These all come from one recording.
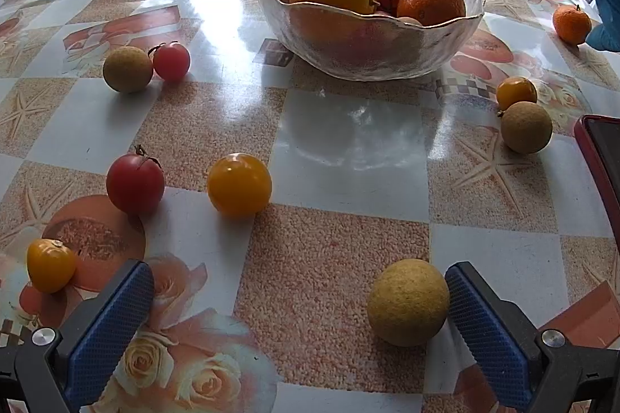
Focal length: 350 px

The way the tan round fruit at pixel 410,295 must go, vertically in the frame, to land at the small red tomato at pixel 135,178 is up.
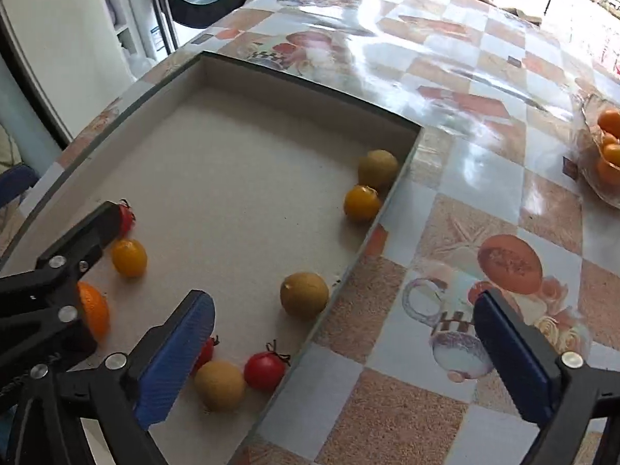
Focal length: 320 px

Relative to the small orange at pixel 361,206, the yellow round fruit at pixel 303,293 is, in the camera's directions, 3 cm left, 4 cm down and 4 cm back.
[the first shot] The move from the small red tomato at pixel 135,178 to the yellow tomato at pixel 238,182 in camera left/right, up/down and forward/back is 4 cm right, 0 cm down and 0 cm back.
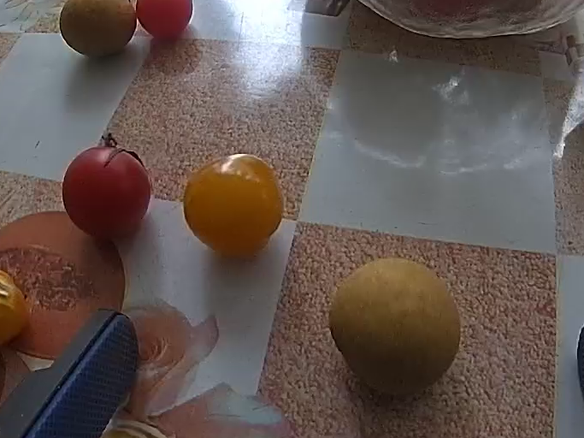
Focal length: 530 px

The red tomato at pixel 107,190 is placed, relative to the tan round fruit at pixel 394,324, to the left in this shot.
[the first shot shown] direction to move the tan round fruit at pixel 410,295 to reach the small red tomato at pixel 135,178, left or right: left
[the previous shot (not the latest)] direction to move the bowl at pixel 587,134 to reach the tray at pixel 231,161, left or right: left
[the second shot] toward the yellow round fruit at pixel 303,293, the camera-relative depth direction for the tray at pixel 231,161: closer
